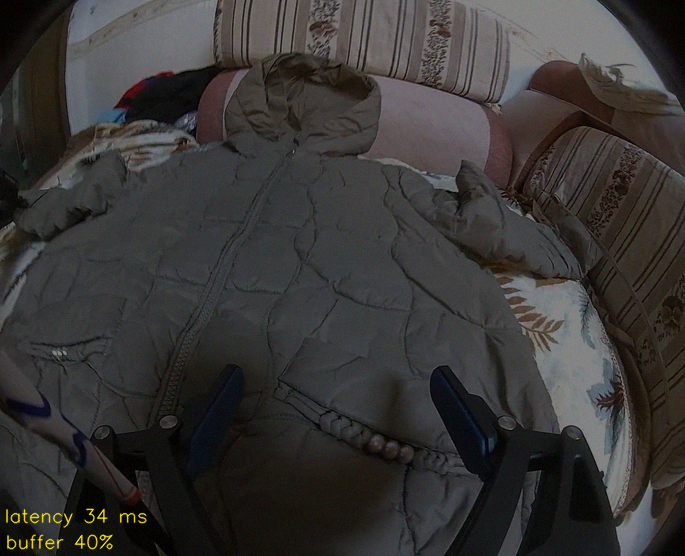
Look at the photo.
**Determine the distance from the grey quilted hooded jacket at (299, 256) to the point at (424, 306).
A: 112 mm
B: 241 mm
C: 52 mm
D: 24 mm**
A

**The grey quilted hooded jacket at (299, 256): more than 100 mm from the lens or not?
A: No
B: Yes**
B

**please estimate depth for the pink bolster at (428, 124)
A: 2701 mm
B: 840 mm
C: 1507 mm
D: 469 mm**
D

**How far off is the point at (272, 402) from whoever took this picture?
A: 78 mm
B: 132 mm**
B

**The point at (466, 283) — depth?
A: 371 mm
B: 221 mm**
B

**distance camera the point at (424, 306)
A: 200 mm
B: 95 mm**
A

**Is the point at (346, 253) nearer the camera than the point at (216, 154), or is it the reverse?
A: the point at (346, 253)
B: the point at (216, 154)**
A

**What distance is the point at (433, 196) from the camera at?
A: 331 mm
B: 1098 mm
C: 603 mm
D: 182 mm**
A

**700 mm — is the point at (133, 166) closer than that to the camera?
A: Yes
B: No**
A

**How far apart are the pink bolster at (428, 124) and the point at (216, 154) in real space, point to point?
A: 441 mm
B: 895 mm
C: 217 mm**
A

